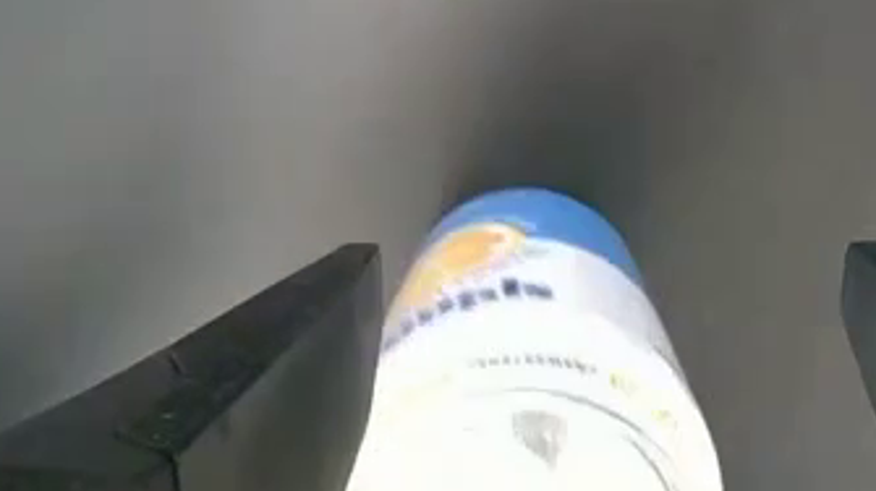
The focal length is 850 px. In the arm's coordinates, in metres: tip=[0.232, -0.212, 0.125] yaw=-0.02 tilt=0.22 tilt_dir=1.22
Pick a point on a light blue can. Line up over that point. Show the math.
Light blue can: at (524, 403)
Spot straight below the gripper: (537, 138)
Error right in the picture ≈ -0.011 m
Error up in the picture ≈ -0.021 m
Picture right, in the arm's axes = (cos(yaw), sin(yaw)) = (cos(-0.02), sin(-0.02)) = (1.000, -0.020)
Picture up, in the arm's axes = (-sin(yaw), cos(yaw)) = (0.020, 1.000)
Move = error right × picture right + error up × picture up = -0.011 × (1.000, -0.020) + (-0.021) × (0.020, 1.000) = (-0.011, -0.021) m
Target = tip + move = (0.232, -0.212) + (-0.011, -0.021) = (0.221, -0.233) m
Distance to move = √((-0.011)² + (-0.021)²) = 0.024 m
Lined up already (within 0.02 m)? 0.024 ≥ 0.02, so no
